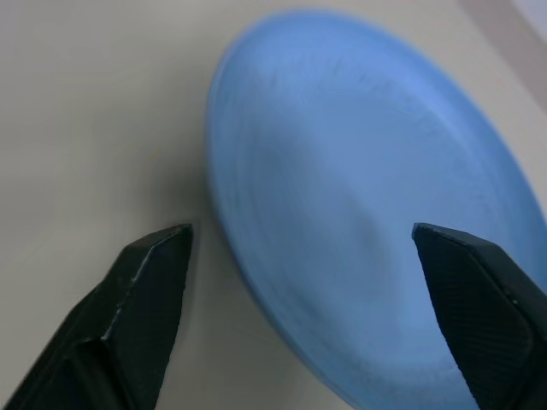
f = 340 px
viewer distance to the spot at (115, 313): 6.0 cm
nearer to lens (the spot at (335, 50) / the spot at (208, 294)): the spot at (208, 294)
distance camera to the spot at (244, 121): 12.9 cm
